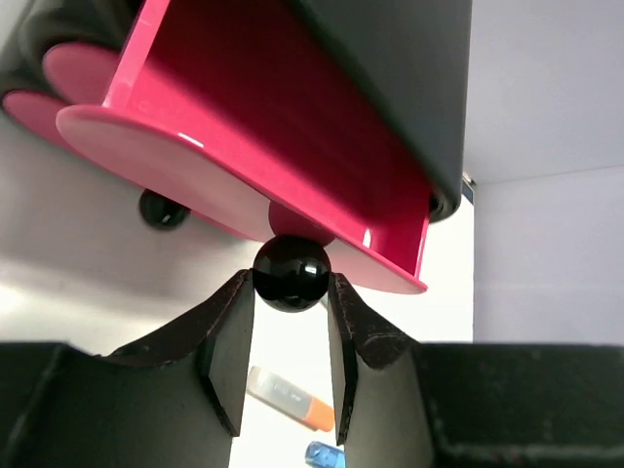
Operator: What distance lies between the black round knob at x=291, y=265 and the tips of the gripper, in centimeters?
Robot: approximately 1.4 cm
